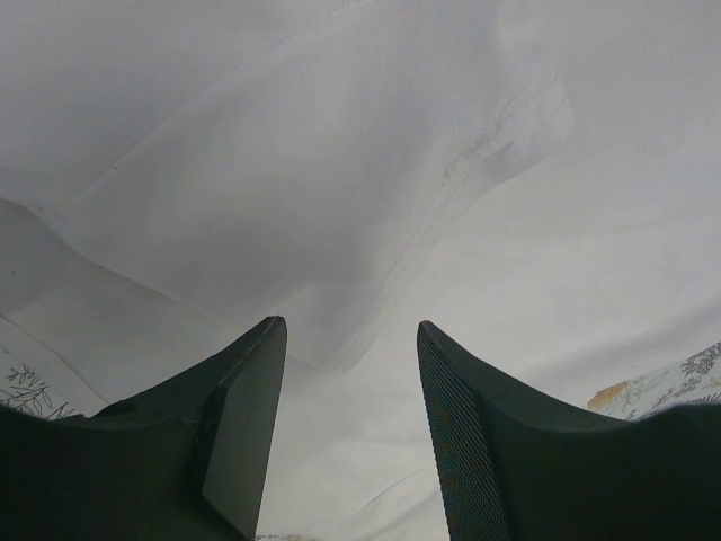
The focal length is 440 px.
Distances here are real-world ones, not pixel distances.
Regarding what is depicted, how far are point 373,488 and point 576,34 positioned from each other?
0.263 metres

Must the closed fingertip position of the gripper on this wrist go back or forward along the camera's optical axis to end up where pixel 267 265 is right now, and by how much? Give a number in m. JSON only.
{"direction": "forward", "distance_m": 0.028}

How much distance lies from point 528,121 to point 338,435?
0.597ft

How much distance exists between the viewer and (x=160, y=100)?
138 mm

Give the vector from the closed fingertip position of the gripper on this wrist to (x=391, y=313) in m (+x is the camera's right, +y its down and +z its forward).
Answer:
(0.020, 0.000, 0.059)

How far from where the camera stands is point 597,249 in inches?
8.80

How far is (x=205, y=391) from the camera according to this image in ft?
0.277

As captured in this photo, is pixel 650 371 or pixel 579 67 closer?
pixel 579 67

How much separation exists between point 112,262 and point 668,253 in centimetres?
27.3

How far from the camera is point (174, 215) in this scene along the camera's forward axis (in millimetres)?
157

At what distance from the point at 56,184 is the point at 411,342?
161mm

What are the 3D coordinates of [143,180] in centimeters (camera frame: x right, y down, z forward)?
(-7.0, -3.2, 14.9)

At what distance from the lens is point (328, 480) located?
26.2 centimetres

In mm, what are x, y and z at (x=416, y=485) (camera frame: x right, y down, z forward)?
(43, 139, 289)

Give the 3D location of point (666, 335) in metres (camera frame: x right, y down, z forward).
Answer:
(0.202, 0.039, 0.280)

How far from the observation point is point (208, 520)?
76 millimetres

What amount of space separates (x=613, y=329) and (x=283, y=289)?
0.201 m

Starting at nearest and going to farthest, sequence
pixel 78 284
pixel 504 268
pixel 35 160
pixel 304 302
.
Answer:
pixel 35 160, pixel 78 284, pixel 304 302, pixel 504 268

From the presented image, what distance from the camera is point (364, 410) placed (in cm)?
23.8

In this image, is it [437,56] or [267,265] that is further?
[267,265]

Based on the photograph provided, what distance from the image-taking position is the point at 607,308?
0.819ft

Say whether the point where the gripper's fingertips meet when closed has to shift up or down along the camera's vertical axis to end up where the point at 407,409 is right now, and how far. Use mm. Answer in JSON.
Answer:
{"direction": "down", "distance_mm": 58}

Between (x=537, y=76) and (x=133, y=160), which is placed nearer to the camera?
(x=133, y=160)

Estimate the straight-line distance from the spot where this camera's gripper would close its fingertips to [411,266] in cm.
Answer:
6.0

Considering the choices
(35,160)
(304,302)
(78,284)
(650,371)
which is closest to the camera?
(35,160)

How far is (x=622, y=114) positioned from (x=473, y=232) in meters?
0.079

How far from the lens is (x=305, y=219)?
172 mm
